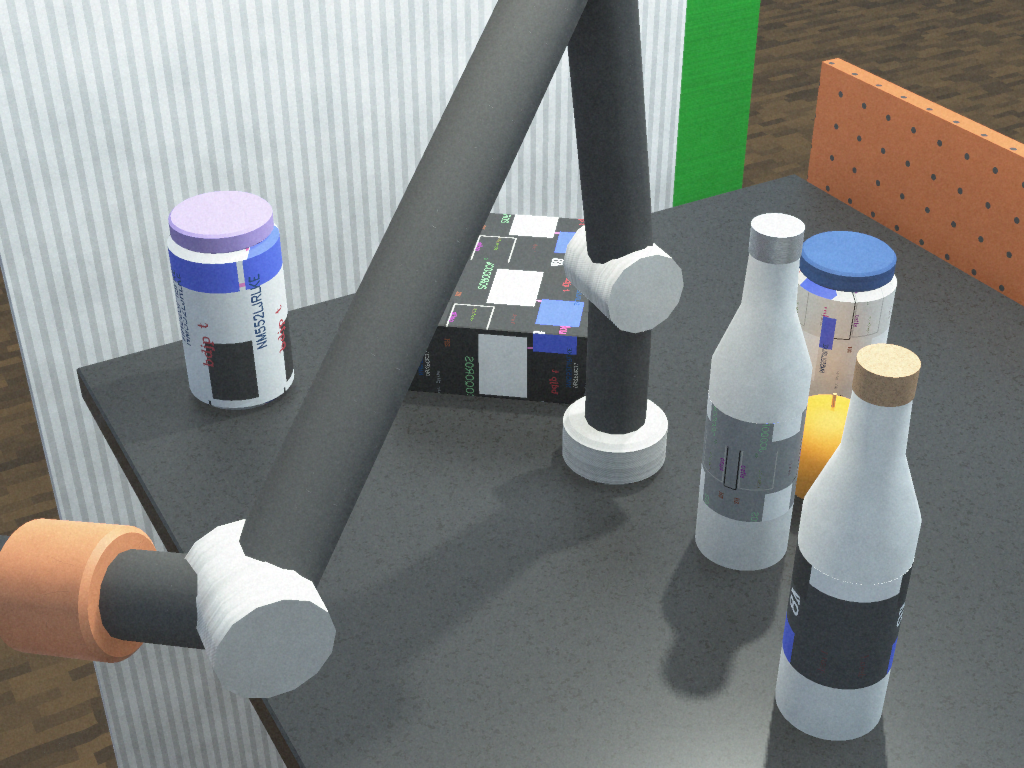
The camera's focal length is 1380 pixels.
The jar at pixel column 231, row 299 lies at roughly 97.5 cm from the camera.
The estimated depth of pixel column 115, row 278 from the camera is 129.7 cm.
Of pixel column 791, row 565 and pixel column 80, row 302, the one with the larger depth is pixel column 80, row 302.
